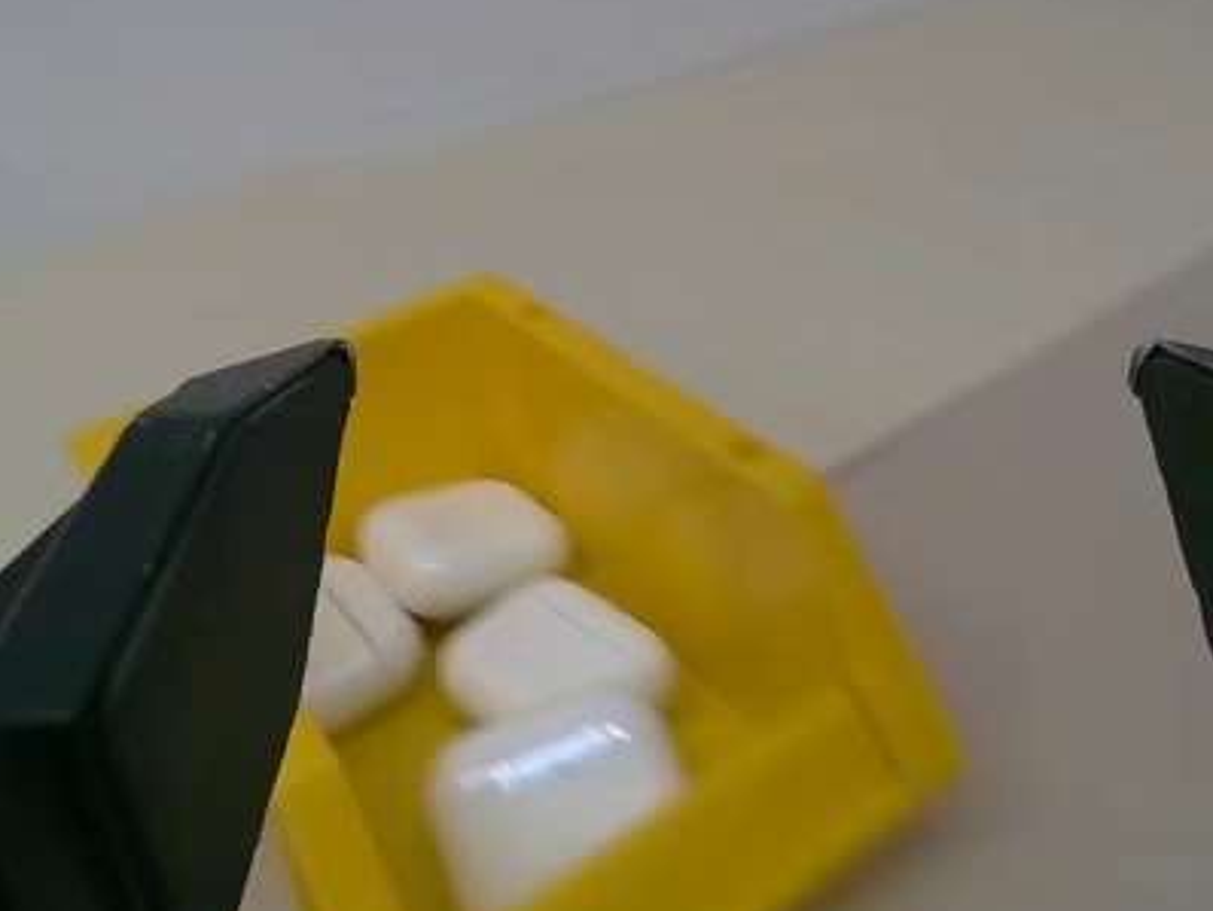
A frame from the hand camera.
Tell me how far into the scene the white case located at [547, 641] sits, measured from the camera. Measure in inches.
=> ~10.4 inches
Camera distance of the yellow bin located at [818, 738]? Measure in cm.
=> ~21.3 centimetres
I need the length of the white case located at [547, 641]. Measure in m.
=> ~0.049 metres
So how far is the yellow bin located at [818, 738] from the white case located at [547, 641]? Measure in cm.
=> ~7.3 centimetres
